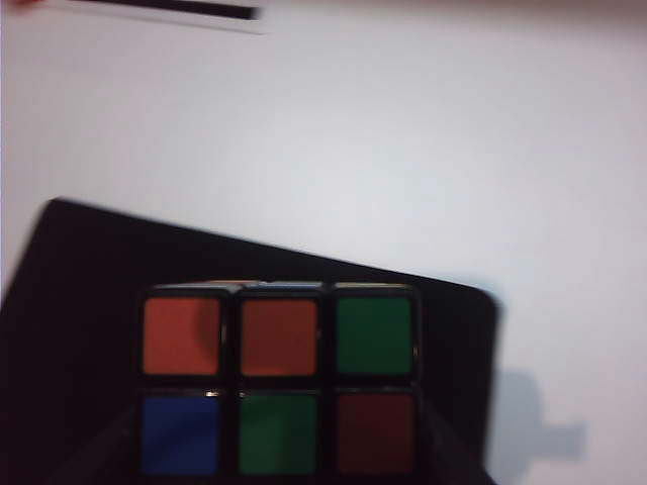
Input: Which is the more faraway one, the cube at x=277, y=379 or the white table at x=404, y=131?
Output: white table
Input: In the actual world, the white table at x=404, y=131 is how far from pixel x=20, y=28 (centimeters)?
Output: 39.9
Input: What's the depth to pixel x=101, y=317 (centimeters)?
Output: 34.0
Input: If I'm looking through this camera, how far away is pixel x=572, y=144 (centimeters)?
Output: 33.2
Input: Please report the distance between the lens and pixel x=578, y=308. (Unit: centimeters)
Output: 29.6
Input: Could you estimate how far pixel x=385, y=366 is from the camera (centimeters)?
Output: 9.4
